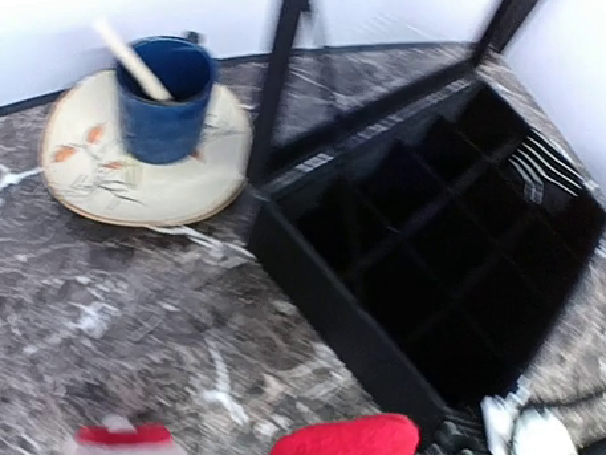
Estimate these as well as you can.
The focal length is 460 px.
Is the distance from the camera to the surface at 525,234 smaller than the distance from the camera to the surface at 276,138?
No
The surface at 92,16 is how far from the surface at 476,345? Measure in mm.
~467 millimetres
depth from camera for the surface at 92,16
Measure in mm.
~384 millimetres
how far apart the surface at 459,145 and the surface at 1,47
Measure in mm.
~480 millimetres
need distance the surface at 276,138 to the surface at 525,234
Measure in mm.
~296 millimetres
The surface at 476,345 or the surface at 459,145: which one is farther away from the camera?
The surface at 459,145
